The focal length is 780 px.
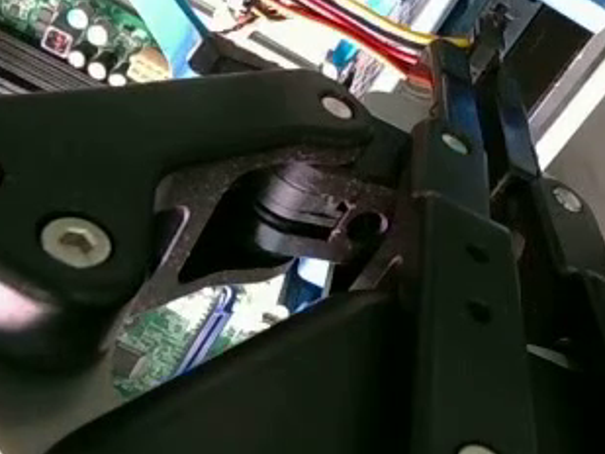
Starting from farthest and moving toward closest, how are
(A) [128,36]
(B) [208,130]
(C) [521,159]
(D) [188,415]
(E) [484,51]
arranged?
1. (A) [128,36]
2. (E) [484,51]
3. (C) [521,159]
4. (B) [208,130]
5. (D) [188,415]

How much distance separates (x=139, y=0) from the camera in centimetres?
13.4

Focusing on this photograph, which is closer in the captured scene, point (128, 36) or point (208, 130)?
point (208, 130)

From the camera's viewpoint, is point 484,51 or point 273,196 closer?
point 273,196

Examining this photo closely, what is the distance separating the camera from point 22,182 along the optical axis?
7.7cm

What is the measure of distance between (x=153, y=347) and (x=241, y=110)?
342 millimetres

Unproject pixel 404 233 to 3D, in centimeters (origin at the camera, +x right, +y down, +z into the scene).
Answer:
(1.3, 0.1, 9.9)

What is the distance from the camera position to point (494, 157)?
134 mm

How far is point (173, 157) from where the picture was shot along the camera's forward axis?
88mm

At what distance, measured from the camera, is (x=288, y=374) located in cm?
7.8

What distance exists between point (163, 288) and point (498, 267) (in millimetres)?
44

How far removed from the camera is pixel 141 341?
1.395 ft

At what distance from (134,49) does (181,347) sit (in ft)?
0.548

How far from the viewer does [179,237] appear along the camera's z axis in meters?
0.100

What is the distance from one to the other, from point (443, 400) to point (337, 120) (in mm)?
50

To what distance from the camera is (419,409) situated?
0.070 metres

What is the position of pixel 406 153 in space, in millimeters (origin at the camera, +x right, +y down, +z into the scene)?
(16, -11, 118)

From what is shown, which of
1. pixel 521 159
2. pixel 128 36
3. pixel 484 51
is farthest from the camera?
pixel 128 36

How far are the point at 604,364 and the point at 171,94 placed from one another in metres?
0.061

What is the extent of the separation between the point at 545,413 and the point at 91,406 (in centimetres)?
4.7

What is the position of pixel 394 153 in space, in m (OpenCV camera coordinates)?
(0.014, -0.011, 0.119)

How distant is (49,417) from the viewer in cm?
7.2

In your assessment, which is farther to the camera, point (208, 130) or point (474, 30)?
point (474, 30)
